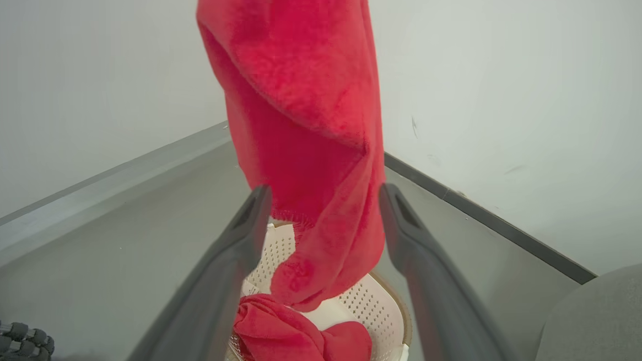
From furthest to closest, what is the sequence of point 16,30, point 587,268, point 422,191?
point 422,191
point 587,268
point 16,30

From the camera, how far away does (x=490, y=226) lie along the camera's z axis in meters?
0.727

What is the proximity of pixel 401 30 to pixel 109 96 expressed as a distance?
69.6 cm

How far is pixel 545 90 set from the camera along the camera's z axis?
1.813ft

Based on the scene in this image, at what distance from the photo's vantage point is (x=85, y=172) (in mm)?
634

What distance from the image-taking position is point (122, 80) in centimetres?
60.3

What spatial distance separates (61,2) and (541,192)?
104.5cm

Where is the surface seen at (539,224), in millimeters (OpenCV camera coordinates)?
(522, 105, 651)

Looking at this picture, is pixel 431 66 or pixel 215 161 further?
pixel 215 161

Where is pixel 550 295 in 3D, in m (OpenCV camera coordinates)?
(0.481, 0.240, 0.553)

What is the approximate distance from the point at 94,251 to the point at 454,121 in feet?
3.010

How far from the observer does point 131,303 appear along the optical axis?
0.518 m

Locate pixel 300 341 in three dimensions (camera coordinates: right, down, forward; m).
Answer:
(-0.028, 0.228, 0.368)

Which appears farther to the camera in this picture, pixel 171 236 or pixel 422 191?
pixel 422 191

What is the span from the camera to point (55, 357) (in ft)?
1.427

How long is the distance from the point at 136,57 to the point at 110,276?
484mm

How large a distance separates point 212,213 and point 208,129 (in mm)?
298

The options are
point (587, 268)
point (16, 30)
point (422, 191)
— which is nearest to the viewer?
point (16, 30)

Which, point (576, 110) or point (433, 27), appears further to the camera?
point (433, 27)

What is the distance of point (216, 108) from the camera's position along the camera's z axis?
2.634 feet

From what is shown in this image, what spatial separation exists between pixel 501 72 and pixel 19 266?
1.141 m

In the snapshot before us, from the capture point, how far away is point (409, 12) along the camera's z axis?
0.683 metres

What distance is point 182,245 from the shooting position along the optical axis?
603mm
